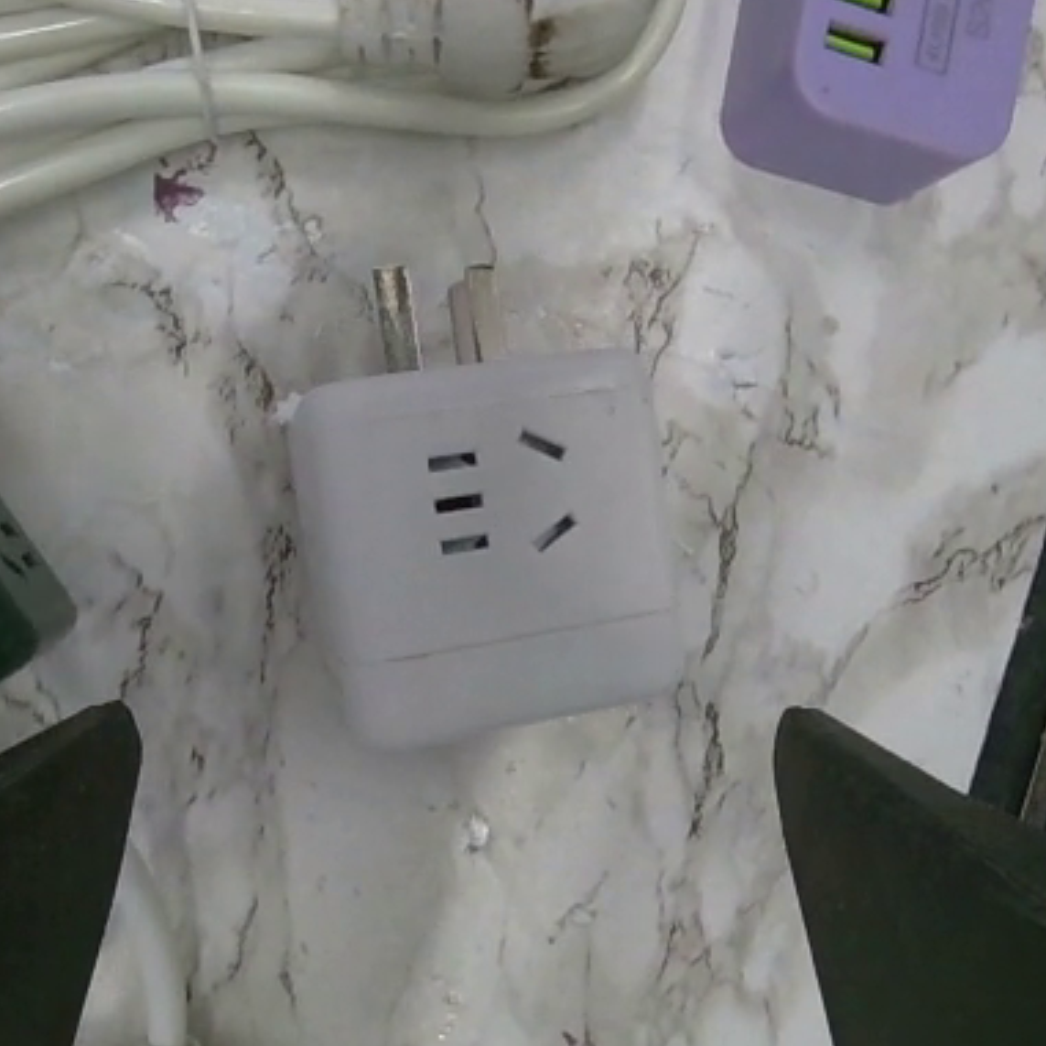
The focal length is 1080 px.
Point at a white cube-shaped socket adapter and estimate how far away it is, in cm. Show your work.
Pixel: (484, 550)
Edge pixels: (464, 366), (509, 723)
Size in the image = √((509 − 464)² + (723 − 366)²) = 360 px
Physical size ≈ 5.5 cm
Depth = focal length × physical size / size in the image = 1080 × 5.5 / 360 = 16.5 cm
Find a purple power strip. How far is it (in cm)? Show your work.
Pixel: (874, 75)
Edge pixels: (741, 24), (1019, 75)
Size in the image = √((1019 − 741)² + (75 − 24)²) = 283 px
Physical size ≈ 5.6 cm
Depth = focal length × physical size / size in the image = 1080 × 5.6 / 283 = 21.4 cm
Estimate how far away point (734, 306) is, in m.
0.23
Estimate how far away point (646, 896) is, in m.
0.24
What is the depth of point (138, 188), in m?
0.20
